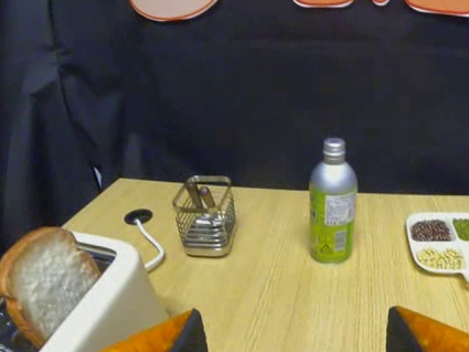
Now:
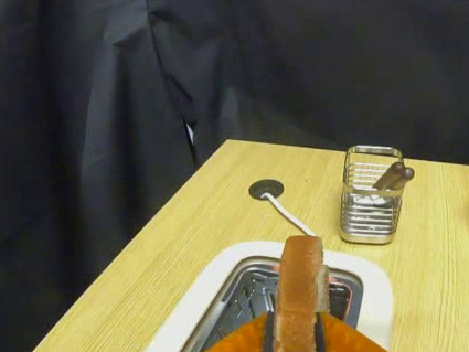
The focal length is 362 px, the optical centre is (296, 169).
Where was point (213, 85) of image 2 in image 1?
[116, 132]
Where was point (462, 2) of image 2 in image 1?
[307, 43]
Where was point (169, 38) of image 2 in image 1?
[76, 89]
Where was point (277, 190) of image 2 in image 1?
[146, 217]
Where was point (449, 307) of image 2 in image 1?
[261, 308]
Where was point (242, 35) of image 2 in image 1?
[133, 85]
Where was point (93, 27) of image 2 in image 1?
[12, 79]
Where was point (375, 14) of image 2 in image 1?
[234, 61]
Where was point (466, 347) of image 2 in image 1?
[269, 341]
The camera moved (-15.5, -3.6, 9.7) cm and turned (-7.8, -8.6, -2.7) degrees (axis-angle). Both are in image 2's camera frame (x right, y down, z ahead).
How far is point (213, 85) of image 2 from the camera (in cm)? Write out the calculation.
In image 1: (116, 132)
Lens distortion: too large to triangulate
Depth ≈ 89.1 cm
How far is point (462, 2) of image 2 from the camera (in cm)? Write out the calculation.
In image 1: (307, 43)
Lens distortion: too large to triangulate
Depth ≈ 51.7 cm
